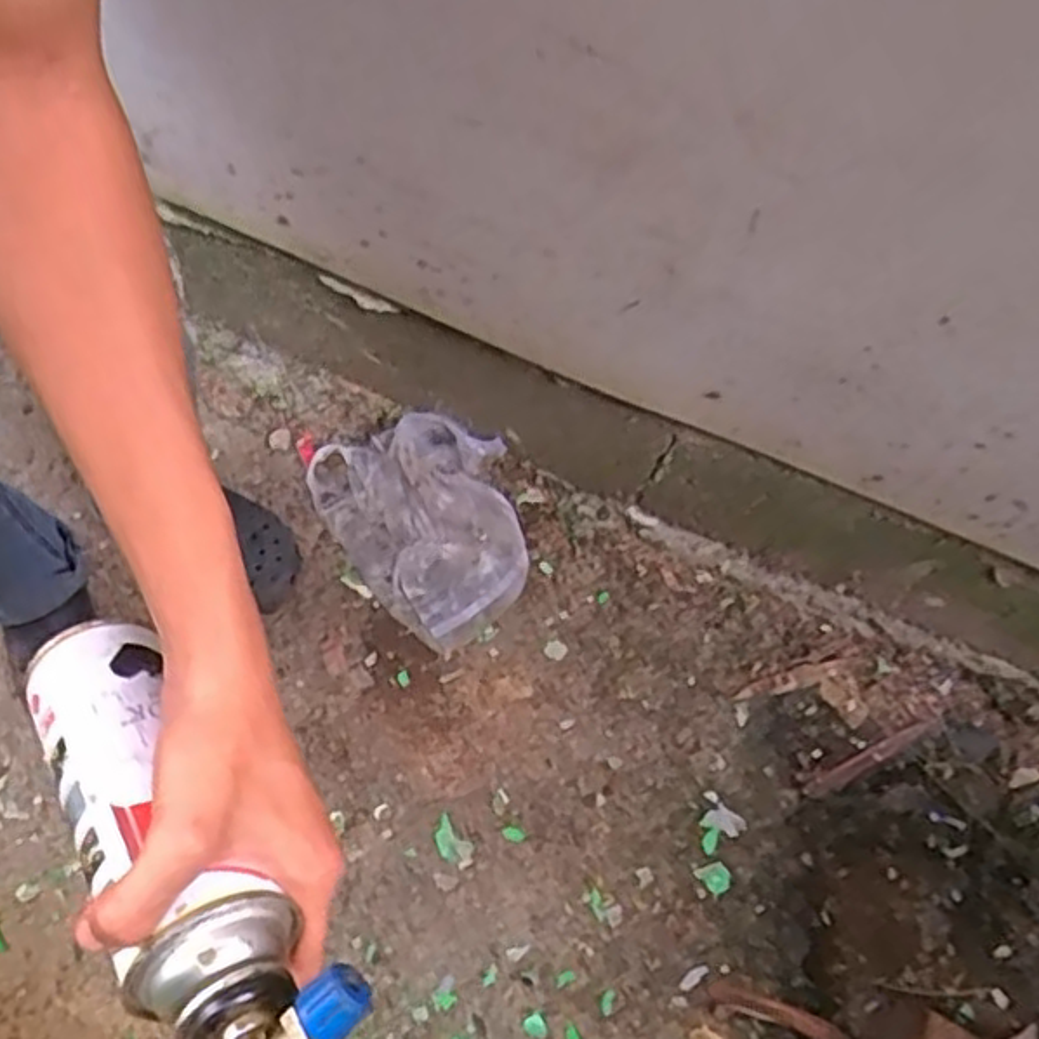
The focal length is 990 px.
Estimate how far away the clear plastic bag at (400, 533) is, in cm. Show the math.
Opposite edges: (395, 418), (452, 652)
Actual size ≈ 26.7 cm
Apparent size = √((452 − 395)² + (652 − 418)²) = 241 px
Distance = focal length × actual size ÷ apparent size = 990 × 26.7 ÷ 241 = 109.7 cm
